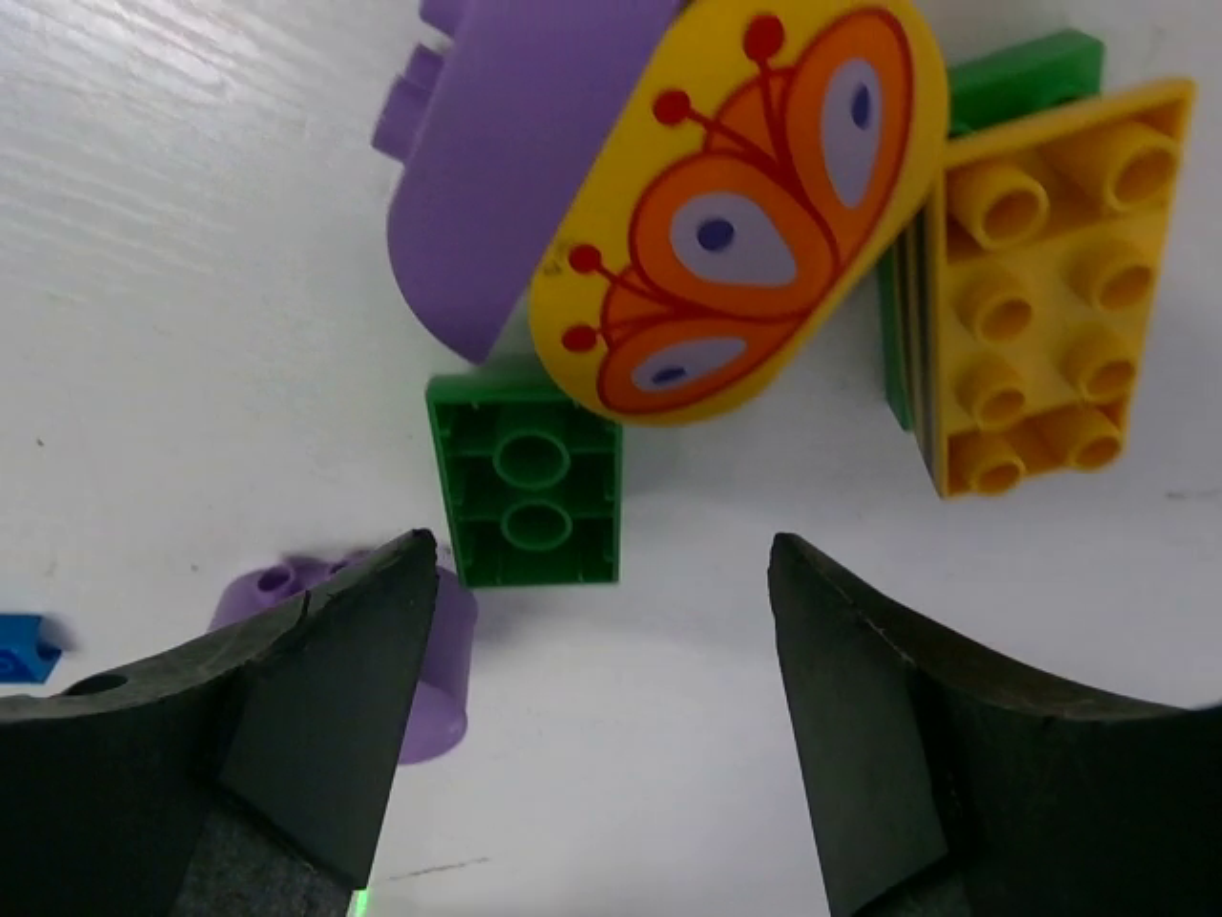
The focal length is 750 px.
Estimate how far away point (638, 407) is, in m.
0.111
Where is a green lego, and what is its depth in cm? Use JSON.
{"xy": [1051, 71], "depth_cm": 10.5}
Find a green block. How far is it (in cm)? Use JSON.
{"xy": [527, 463], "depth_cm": 13.2}
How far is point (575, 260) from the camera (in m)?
0.095
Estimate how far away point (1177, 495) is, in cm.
17.9
